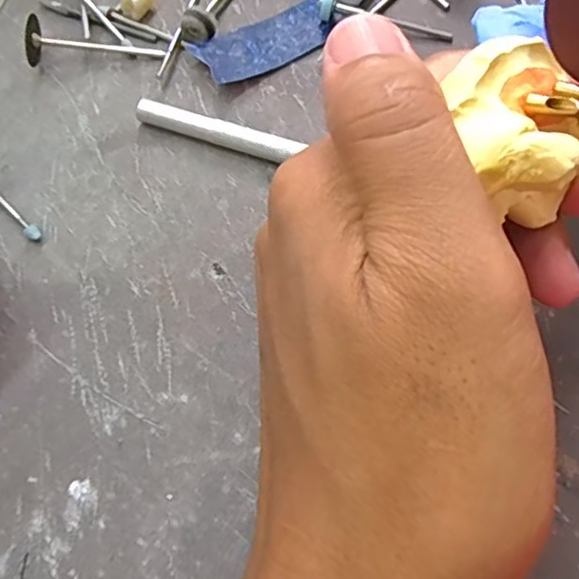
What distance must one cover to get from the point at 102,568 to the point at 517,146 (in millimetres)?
144

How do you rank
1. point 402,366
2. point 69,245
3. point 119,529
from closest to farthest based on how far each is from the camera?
point 402,366 < point 119,529 < point 69,245

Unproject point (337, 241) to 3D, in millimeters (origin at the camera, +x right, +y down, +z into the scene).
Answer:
(9, -9, 108)

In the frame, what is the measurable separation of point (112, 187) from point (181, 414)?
7.6 centimetres

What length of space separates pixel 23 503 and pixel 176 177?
10.4 cm

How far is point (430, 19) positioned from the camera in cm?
20.5

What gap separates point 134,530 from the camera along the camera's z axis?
164 mm

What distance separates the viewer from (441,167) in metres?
0.095

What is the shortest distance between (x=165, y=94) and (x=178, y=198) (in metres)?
0.040

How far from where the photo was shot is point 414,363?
94mm

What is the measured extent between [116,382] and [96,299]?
27mm

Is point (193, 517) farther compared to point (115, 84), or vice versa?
point (115, 84)

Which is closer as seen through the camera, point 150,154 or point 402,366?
point 402,366

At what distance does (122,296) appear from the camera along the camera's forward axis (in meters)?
0.182

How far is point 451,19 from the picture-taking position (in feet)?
0.669

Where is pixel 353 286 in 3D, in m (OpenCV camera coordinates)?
(0.011, -0.001, 0.100)

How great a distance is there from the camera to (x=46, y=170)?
0.195 meters

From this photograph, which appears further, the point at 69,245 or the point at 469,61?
the point at 69,245

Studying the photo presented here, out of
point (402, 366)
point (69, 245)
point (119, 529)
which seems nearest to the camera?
point (402, 366)

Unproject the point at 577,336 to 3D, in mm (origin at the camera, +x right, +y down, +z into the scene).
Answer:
(82, 13, 173)

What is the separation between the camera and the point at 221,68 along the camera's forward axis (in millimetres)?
196

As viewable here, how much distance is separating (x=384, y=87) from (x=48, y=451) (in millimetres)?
136

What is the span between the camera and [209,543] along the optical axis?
16.2 centimetres
